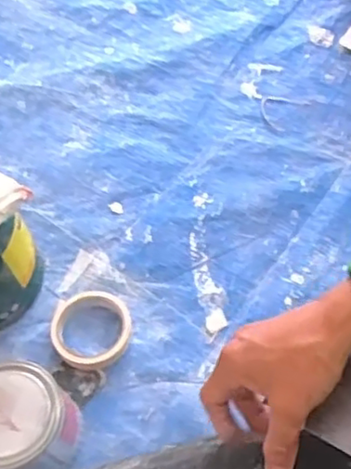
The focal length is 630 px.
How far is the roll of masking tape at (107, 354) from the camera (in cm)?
76.8
